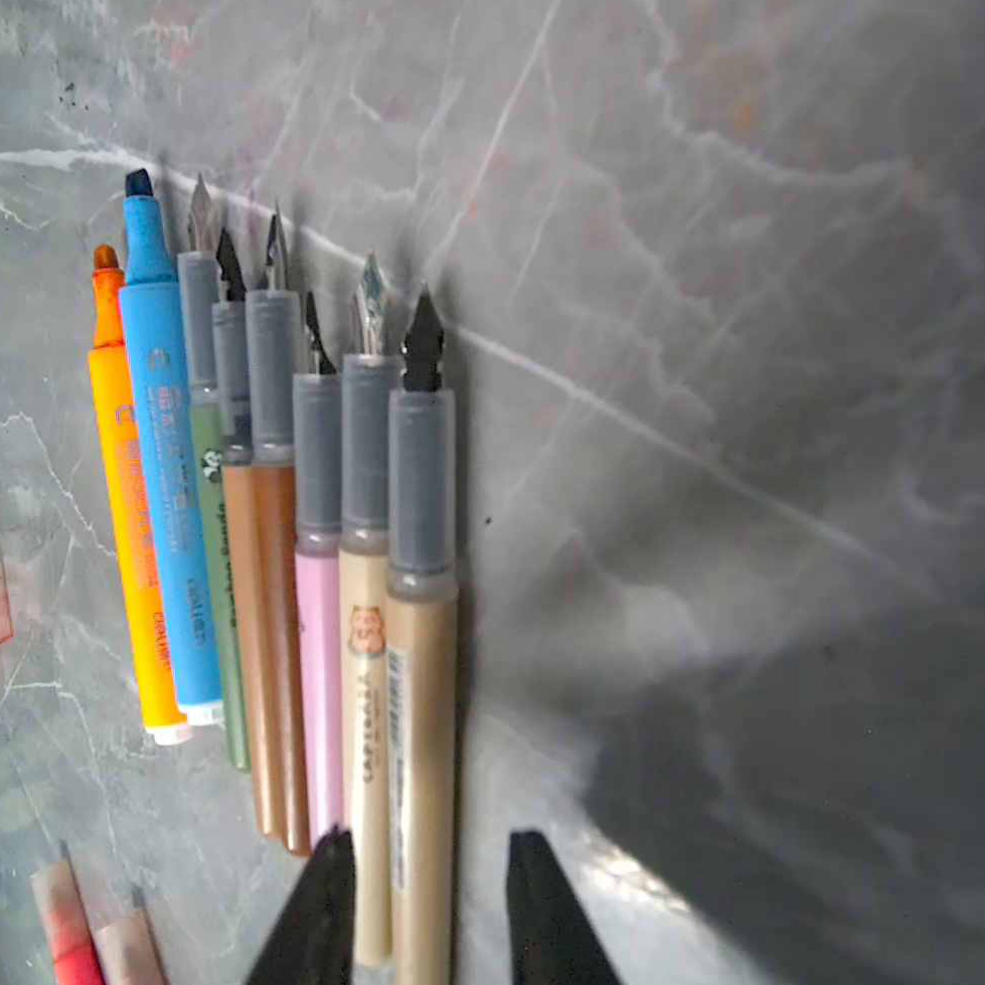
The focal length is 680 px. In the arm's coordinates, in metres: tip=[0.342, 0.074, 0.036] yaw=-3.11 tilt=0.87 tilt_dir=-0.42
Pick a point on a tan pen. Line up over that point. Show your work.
Tan pen: at (423, 733)
Going straight down, the gripper lands at: (519, 796)
Error right in the image ≈ -0.013 m
Error up in the image ≈ 0.008 m
Image right, in the arm's axes = (cos(yaw), sin(yaw)) = (cos(-3.11), sin(-3.11)) = (-1.000, -0.032)
Image up, in the arm's axes = (-sin(yaw), cos(yaw)) = (0.032, -1.000)
Move = error right × image right + error up × image up = -0.013 × (-1.000, -0.032) + 0.008 × (0.032, -1.000) = (0.013, -0.008) m
Goal = tip + move = (0.342, 0.074) + (0.013, -0.008) = (0.355, 0.066) m
Length of the move = √(0.013² + (-0.008)²) = 0.015 m
Lined up already (within 0.02 m)? 0.015 < 0.02, so yes
